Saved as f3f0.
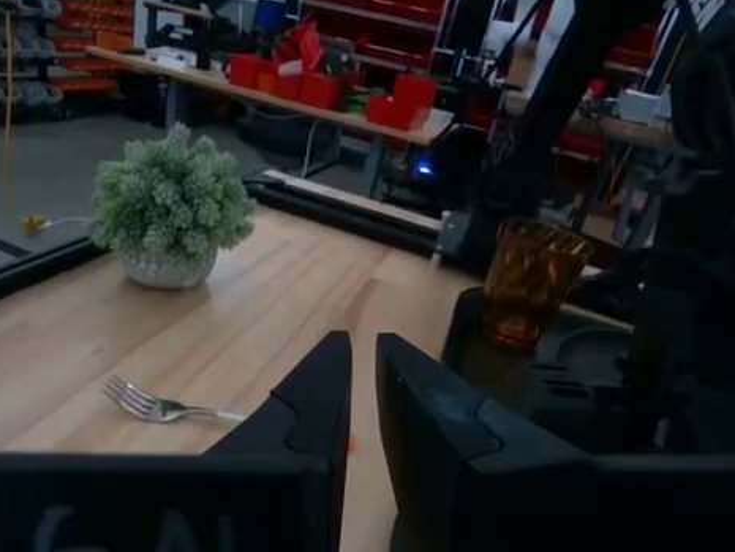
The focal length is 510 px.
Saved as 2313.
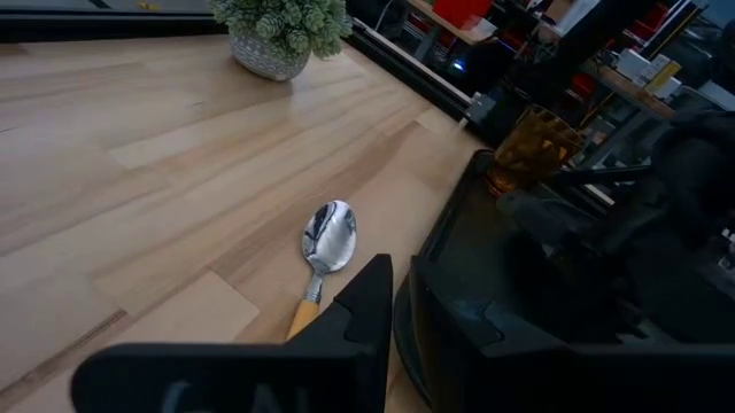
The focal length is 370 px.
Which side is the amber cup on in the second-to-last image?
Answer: right
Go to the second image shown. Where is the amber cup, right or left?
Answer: right
